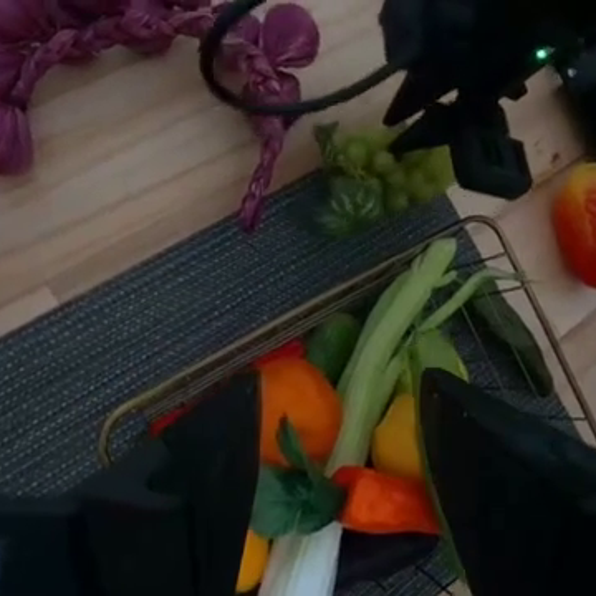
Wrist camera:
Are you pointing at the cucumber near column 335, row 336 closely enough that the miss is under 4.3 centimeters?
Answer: No.
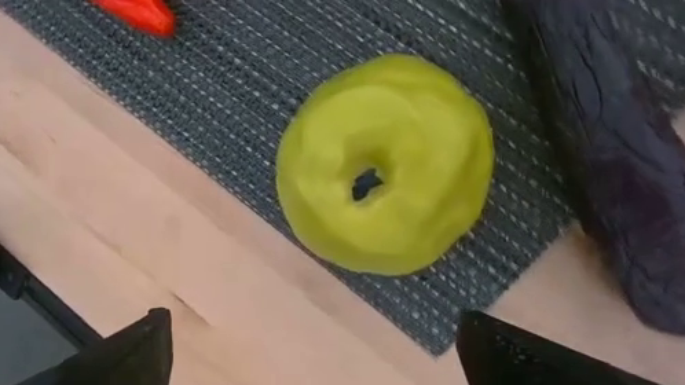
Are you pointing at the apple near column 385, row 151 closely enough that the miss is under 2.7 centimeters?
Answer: No.
